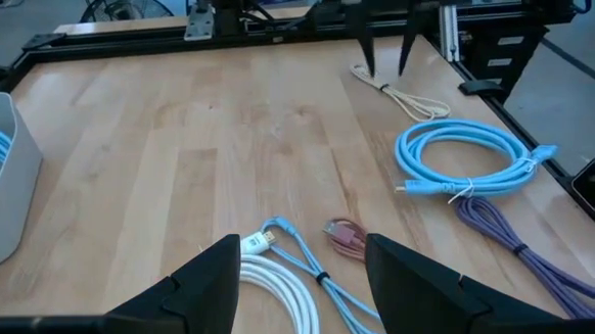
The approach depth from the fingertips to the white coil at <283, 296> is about 13 cm.
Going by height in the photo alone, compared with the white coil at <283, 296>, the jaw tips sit higher.
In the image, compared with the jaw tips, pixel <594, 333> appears lower.
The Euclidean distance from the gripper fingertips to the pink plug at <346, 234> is 21 cm.
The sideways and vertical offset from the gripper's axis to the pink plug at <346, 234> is 6 cm right and 9 cm down.
